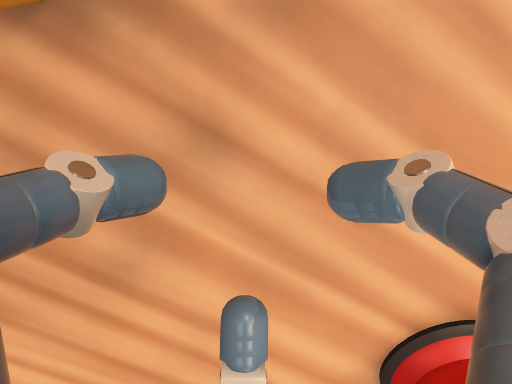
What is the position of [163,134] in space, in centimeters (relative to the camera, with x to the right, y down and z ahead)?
(-4.7, -2.9, 19.4)

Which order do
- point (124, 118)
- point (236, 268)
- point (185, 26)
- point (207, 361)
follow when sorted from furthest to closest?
1. point (207, 361)
2. point (236, 268)
3. point (124, 118)
4. point (185, 26)

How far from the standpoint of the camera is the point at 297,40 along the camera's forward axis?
0.564 ft

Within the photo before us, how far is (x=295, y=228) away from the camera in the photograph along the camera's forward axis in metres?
0.225

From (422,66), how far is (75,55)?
0.160m

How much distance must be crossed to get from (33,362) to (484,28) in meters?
0.355

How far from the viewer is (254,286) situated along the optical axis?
249 millimetres

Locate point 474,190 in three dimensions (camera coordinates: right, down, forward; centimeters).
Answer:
(4.7, 0.0, 8.2)

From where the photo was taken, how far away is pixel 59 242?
229 millimetres

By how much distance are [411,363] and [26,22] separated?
307mm

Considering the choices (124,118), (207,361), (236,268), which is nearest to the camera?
(124,118)

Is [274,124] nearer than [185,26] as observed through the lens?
No

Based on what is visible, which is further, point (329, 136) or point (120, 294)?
point (120, 294)

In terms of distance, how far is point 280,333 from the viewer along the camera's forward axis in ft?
0.892

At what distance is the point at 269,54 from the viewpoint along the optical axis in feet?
0.574

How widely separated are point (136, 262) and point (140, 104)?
0.335 ft

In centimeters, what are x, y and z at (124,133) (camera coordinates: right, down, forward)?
(-6.7, -3.0, 19.4)

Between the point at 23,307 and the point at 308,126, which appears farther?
the point at 23,307

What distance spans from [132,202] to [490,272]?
8.5cm

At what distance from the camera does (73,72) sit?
0.585ft

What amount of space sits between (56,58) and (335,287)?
8.01 inches

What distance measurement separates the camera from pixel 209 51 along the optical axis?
0.571ft

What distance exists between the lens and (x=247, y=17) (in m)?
0.167
